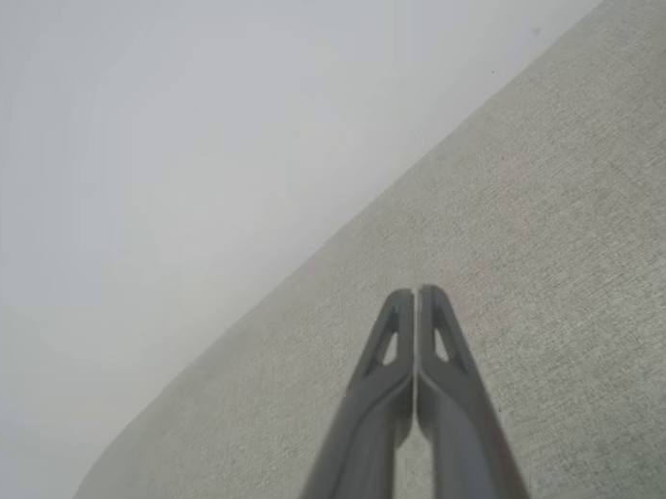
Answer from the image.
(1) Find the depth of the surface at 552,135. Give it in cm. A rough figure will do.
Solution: 27 cm
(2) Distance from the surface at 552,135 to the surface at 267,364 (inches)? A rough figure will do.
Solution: 11 in
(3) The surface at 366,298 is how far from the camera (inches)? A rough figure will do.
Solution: 13 in
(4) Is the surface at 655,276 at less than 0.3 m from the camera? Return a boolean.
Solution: true
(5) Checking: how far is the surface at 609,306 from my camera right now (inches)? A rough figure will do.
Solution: 7 in
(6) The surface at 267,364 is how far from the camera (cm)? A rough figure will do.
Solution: 39 cm
